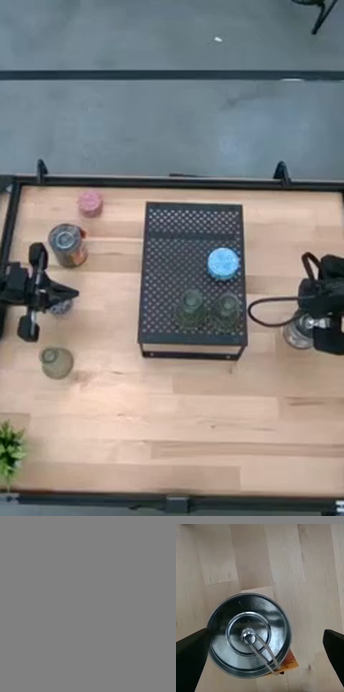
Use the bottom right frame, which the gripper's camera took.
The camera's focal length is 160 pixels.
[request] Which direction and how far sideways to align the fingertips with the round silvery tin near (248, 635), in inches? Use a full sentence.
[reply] For the fingers to line up with the round silvery tin near (248, 635), the hand should shift 0.6 in left.
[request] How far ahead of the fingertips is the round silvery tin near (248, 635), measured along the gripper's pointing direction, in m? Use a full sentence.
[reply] Moving straight along its axis, the tool tip reaches the level of the round silvery tin near (248, 635) after 0.022 m.
